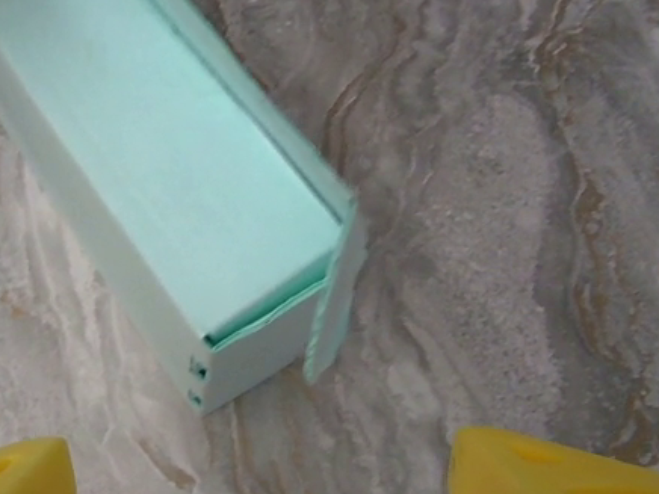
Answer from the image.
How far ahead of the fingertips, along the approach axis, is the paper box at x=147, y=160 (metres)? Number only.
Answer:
0.057
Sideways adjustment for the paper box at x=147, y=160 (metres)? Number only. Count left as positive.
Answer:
+0.025
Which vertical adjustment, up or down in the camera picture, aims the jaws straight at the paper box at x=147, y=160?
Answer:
up
